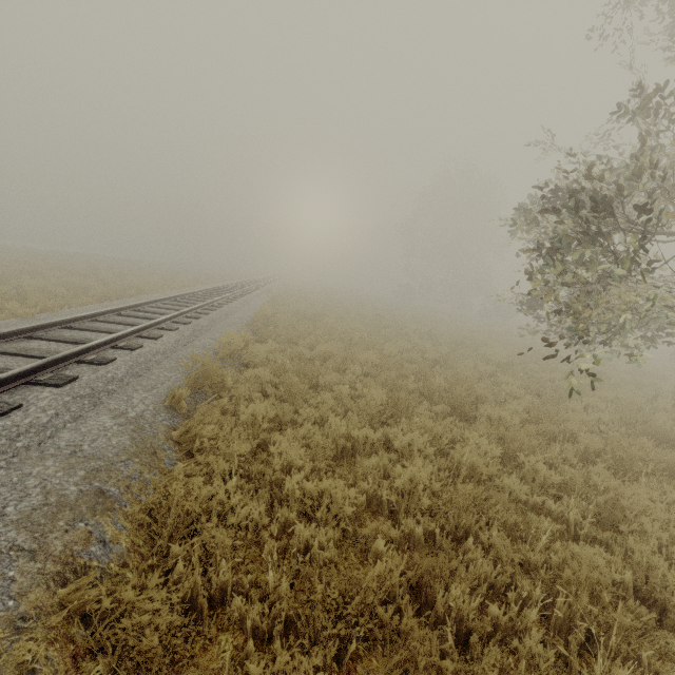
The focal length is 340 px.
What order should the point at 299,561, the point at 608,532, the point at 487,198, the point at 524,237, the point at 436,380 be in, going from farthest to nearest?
the point at 487,198, the point at 524,237, the point at 436,380, the point at 608,532, the point at 299,561

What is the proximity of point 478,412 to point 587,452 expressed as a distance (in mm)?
2081

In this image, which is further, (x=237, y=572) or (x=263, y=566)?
(x=263, y=566)

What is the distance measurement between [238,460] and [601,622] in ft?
13.4

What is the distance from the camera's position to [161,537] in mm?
2986

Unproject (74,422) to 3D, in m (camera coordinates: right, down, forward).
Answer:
(-3.30, 1.07, 4.23)

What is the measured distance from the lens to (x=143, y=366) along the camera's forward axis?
636 centimetres

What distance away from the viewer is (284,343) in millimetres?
10734

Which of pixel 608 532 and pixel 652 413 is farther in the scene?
pixel 652 413

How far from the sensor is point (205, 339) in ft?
30.6

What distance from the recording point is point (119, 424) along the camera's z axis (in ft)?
14.3

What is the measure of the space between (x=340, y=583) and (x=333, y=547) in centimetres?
70

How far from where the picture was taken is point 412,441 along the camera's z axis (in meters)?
5.25

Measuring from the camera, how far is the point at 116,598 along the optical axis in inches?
96.8

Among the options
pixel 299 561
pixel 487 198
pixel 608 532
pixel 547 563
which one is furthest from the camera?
pixel 487 198

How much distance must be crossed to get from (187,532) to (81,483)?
1114 mm

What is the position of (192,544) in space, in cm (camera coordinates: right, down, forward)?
(-144, 205, 334)

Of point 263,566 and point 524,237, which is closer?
point 263,566

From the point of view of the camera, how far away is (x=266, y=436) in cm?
534

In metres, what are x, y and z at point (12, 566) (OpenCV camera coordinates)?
(-2.30, 1.62, 2.39)

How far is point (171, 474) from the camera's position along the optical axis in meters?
3.92

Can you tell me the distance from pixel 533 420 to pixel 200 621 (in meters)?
7.05
